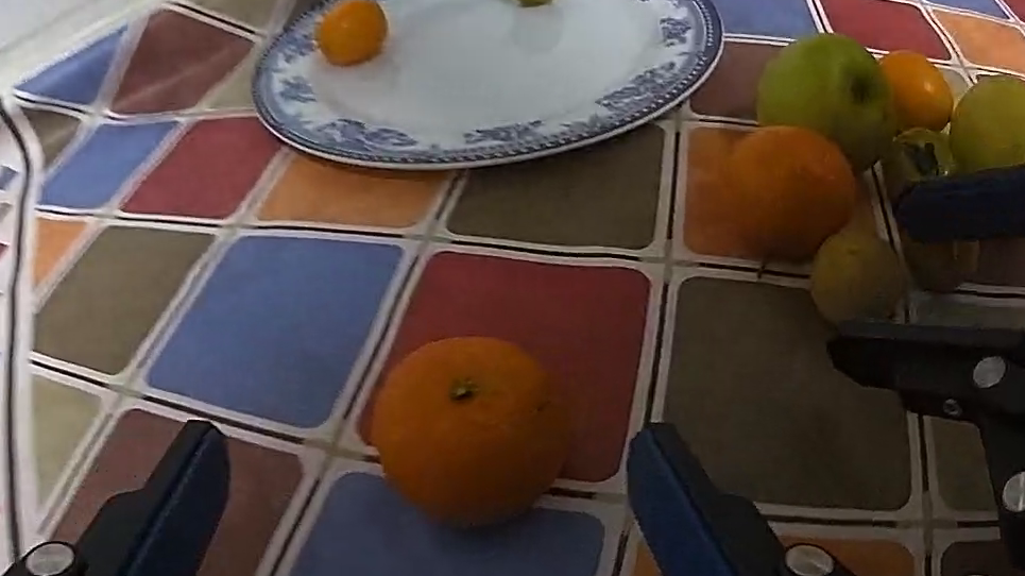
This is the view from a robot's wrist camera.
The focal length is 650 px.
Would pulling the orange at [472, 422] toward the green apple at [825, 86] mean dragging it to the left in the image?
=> No.
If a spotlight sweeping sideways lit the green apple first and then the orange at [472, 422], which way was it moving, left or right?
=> Left.
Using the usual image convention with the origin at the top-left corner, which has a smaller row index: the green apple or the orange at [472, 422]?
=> The green apple.
